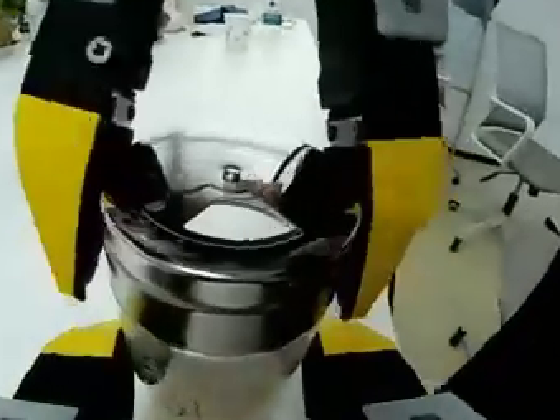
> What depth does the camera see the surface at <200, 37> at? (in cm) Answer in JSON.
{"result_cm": 86.7}
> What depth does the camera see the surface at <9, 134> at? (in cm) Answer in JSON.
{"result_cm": 29.6}
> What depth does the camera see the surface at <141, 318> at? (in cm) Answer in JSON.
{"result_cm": 7.0}
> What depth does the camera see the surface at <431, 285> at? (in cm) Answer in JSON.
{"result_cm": 124.2}
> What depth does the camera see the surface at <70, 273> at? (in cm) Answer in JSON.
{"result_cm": 6.5}
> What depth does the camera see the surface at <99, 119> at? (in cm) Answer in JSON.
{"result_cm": 5.7}
